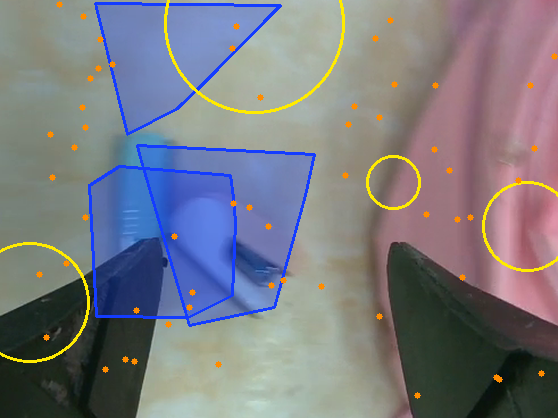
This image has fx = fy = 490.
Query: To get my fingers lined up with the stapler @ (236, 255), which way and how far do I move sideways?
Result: 1.6 cm to the left
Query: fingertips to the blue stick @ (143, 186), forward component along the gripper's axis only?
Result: roughly 6.5 cm
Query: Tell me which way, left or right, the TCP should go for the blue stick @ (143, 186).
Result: left
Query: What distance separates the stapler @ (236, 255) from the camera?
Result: roughly 22.9 cm
